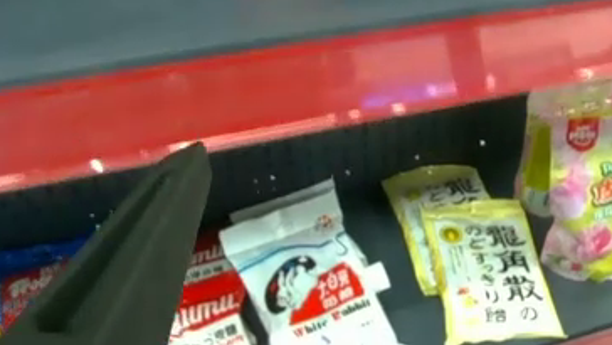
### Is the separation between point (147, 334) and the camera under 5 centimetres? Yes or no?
No

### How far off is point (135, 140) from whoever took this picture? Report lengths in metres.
About 0.253 metres

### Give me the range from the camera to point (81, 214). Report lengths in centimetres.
About 68.2 centimetres

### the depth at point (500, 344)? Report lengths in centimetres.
About 56.5 centimetres

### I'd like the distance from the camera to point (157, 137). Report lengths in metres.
About 0.254 metres

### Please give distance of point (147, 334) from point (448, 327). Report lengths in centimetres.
About 52.8 centimetres

